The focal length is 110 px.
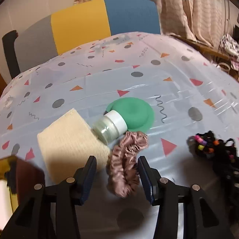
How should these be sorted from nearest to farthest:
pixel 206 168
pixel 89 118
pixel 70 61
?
pixel 206 168
pixel 89 118
pixel 70 61

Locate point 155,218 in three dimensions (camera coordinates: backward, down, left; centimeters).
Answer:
(-8.7, 11.1, -4.2)

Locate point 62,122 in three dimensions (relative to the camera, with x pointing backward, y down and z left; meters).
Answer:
(-0.156, 0.003, 0.086)

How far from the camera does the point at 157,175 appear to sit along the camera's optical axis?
7.9 centimetres

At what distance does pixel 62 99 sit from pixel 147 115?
0.186 m

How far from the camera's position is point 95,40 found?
59.7cm

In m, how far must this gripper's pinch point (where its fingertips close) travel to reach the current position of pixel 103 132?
0.036

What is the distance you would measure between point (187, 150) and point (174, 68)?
0.245 m

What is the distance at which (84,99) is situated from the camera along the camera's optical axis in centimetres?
22.0

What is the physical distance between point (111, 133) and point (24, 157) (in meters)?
0.166

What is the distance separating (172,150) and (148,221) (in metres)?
0.101

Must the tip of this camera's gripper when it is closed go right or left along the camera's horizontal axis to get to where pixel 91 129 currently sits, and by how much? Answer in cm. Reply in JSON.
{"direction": "left", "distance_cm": 3.7}

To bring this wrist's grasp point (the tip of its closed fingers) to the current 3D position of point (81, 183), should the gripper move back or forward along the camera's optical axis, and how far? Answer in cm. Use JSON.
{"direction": "back", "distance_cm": 5.7}

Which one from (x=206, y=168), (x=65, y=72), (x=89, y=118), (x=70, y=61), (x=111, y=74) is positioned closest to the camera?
(x=206, y=168)

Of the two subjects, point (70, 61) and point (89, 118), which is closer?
point (89, 118)

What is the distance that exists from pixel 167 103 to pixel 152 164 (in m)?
0.121

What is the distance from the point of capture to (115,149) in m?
0.130

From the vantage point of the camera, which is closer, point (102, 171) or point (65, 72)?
point (102, 171)

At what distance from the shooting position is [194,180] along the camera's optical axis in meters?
0.111

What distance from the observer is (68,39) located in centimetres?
56.5

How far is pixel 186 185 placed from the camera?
10.8 cm

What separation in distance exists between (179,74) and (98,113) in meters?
0.239

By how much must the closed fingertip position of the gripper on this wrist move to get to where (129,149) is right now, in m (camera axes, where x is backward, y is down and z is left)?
(0.000, -0.011, -0.015)

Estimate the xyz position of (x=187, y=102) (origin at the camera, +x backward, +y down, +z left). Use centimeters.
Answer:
(-19.9, -3.6, -13.7)

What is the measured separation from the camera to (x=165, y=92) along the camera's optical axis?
22.1 cm

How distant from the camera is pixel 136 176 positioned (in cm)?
11.2

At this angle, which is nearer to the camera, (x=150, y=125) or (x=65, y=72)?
(x=150, y=125)
